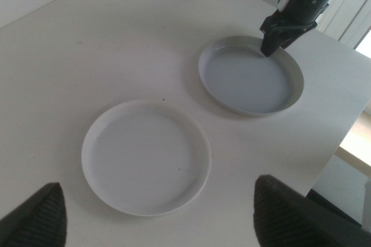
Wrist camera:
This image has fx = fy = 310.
- the white bowl at (x=146, y=157) depth (centimetres): 47.8
- the white bowl at (x=146, y=157) width (real) (centimetres): 19.1
- the pale grey-blue bowl at (x=250, y=75) camera depth (centimetres): 59.5
- straight-line distance the pale grey-blue bowl at (x=250, y=75) to the white bowl at (x=146, y=157) (centimetres): 27.0
